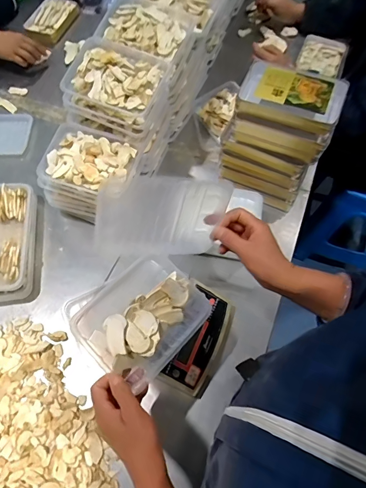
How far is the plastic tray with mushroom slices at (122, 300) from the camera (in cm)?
49.9
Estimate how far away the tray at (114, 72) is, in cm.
65.6
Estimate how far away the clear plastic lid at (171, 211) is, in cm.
49.3
